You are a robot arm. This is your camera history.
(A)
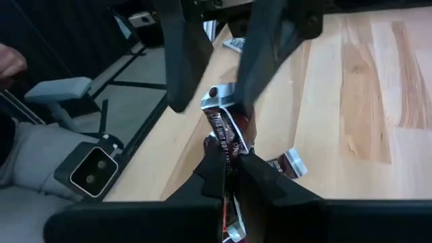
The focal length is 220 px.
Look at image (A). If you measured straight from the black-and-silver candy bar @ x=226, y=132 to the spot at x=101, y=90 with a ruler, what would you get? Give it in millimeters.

2318 mm.

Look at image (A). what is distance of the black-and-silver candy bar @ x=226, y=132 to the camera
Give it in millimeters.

98 mm.

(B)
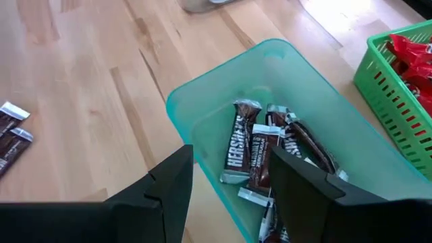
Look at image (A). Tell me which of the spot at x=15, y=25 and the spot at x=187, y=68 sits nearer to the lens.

The spot at x=187, y=68.

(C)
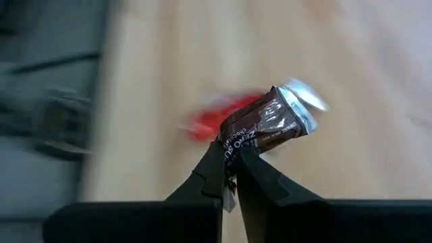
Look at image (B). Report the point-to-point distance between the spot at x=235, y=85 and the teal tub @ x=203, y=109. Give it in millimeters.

42 mm.

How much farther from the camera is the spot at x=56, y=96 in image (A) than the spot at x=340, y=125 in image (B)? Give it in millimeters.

340 mm.

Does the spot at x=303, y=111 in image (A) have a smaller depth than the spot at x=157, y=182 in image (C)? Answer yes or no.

No.

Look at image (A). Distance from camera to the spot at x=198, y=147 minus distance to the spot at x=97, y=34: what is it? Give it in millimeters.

-1851 mm.

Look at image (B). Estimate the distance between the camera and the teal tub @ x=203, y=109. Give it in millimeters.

238 mm.

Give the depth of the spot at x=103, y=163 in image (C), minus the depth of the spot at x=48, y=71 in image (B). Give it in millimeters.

-70 mm.

